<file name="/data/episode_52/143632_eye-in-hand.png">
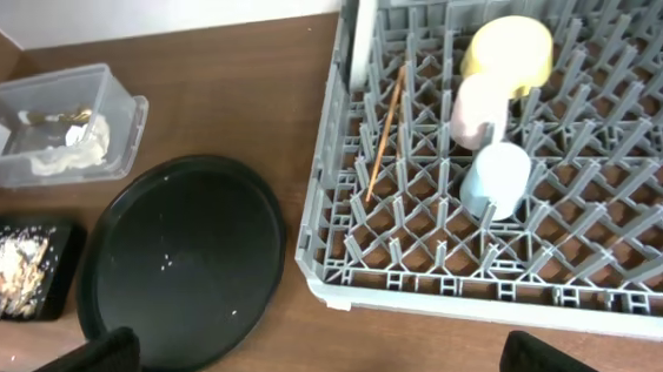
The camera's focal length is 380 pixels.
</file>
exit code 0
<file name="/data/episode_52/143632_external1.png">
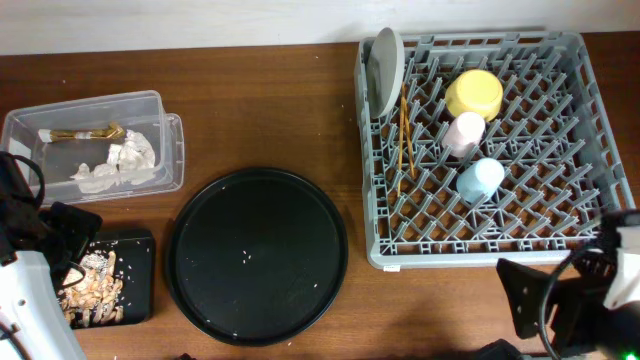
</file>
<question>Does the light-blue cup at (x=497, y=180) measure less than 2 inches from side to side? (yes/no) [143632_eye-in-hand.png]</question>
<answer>no</answer>
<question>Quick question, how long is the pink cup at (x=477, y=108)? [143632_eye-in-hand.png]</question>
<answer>About 3.9 inches.</answer>
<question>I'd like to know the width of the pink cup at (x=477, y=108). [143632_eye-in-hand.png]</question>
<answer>Around 2.5 inches, I'd say.</answer>
